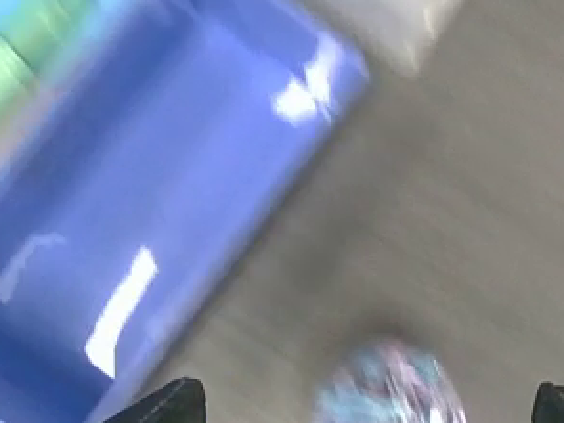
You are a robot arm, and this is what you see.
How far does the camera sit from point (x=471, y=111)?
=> around 12.7 in
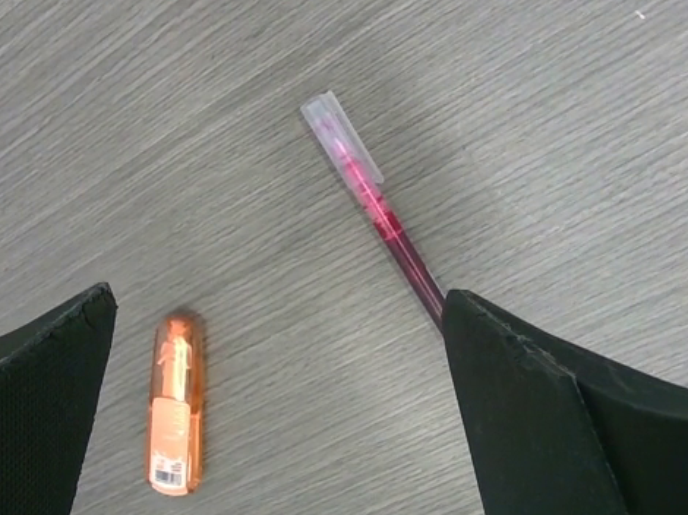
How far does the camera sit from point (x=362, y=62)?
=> around 9.1 in
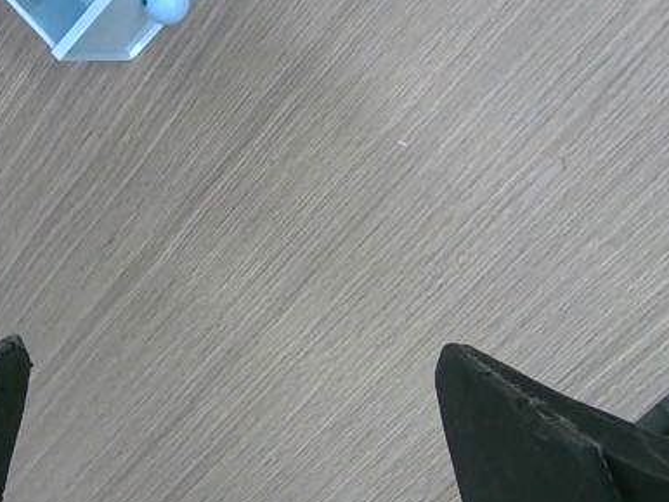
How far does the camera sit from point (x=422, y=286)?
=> around 12.9 in
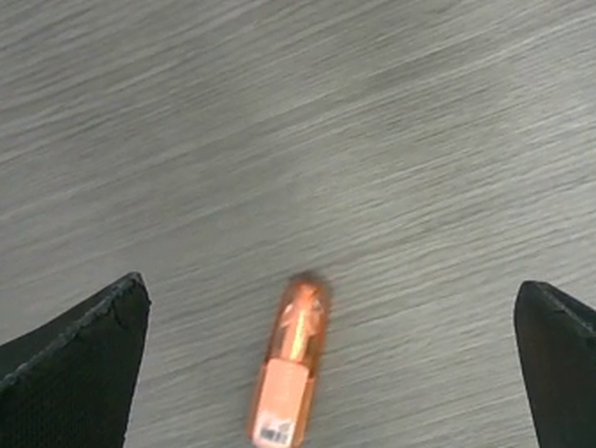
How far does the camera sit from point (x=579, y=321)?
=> around 4.4 in
